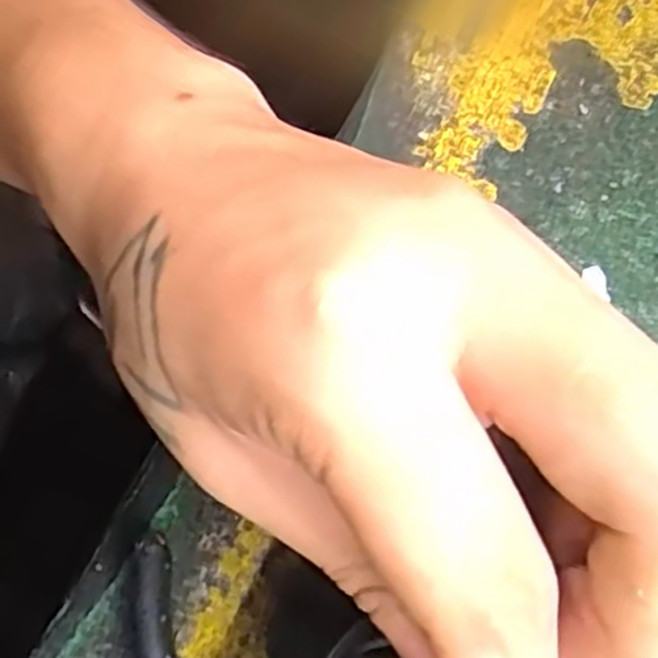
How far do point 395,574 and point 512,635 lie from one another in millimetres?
18

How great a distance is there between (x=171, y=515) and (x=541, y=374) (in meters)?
0.139

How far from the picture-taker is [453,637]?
11.3 centimetres

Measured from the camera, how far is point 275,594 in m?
0.210

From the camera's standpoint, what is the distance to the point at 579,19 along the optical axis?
0.908 feet

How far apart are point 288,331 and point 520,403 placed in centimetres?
3.4

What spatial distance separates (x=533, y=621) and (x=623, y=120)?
196 millimetres

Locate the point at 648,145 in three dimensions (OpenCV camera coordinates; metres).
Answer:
(0.105, -0.060, 0.255)

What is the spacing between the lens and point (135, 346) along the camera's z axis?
0.463 ft

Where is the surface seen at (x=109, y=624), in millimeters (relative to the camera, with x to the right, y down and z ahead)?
(-55, 74, 210)

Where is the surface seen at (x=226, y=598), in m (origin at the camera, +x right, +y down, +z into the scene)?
(-0.026, 0.068, 0.210)

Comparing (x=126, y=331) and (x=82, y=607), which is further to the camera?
(x=82, y=607)

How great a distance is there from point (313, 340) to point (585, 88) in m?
0.202

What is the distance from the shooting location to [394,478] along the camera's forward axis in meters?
0.110

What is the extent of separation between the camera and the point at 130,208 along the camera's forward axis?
0.484 ft

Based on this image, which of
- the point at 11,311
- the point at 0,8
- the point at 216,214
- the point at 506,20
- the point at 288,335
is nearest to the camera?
the point at 288,335

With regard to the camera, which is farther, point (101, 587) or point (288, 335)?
point (101, 587)

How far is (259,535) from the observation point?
21.5cm

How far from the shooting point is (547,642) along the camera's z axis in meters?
0.115

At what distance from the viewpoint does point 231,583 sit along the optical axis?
211 millimetres

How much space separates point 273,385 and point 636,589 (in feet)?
0.187

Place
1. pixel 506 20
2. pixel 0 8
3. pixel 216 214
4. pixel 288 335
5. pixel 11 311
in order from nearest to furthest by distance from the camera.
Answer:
1. pixel 288 335
2. pixel 216 214
3. pixel 0 8
4. pixel 506 20
5. pixel 11 311

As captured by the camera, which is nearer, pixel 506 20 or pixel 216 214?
pixel 216 214
